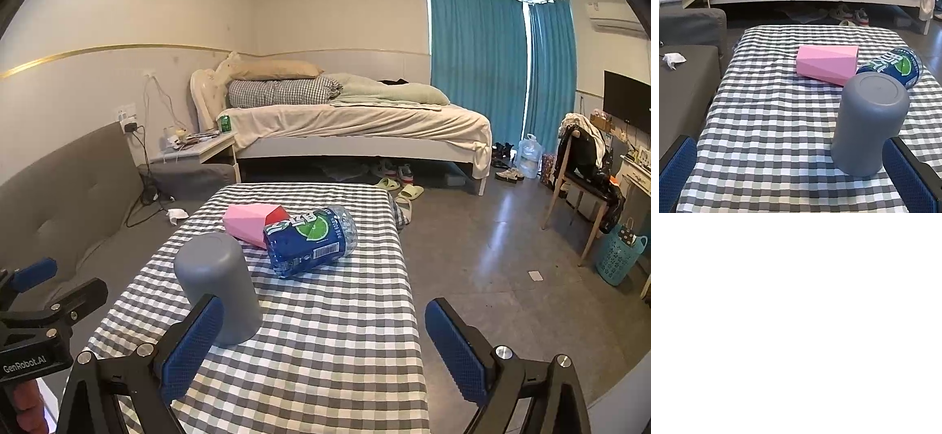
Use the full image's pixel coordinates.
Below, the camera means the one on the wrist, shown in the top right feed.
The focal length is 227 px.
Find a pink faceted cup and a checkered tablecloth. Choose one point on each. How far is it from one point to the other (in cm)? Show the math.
Pink faceted cup: pixel (827, 64), depth ≈ 34.9 cm
Checkered tablecloth: pixel (783, 153), depth ≈ 26.1 cm
Offset across the image ≈ 12.8 cm
Depth offset = 34.9 − 26.1 = 8.8 cm
Distance = √(offset across the image² + depth offset²) = √(12.8² + 8.8²) = 15.5 cm
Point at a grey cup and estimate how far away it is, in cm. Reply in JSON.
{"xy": [867, 123], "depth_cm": 19.0}
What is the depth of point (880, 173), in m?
0.231
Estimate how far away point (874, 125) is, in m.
0.189
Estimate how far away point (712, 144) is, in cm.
26.6
